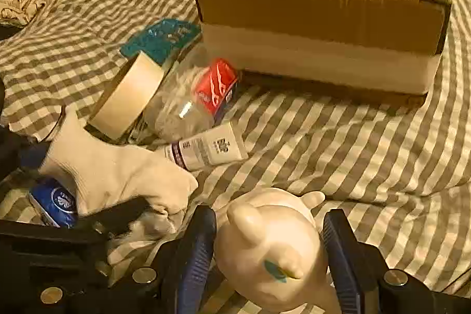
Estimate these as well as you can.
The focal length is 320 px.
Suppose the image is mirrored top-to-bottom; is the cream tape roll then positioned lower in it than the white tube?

yes

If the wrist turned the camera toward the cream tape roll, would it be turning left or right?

left

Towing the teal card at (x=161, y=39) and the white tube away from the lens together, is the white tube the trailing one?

yes

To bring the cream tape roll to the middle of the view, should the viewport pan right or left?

left

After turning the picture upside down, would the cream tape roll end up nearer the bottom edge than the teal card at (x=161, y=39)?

no

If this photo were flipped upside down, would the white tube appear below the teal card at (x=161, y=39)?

no

